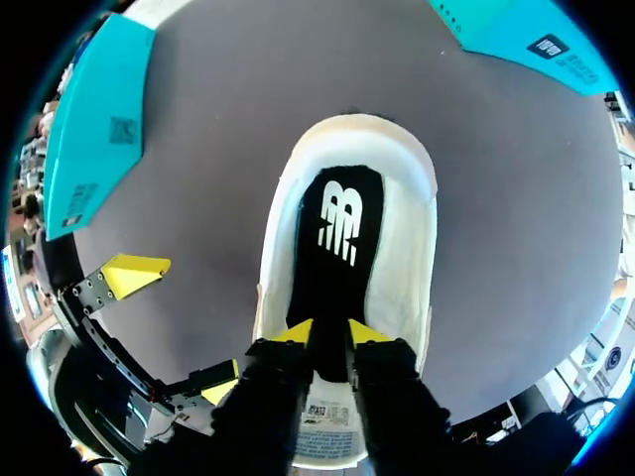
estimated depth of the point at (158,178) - 0.182 m
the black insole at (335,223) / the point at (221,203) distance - 0.122 m
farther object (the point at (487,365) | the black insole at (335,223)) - the point at (487,365)
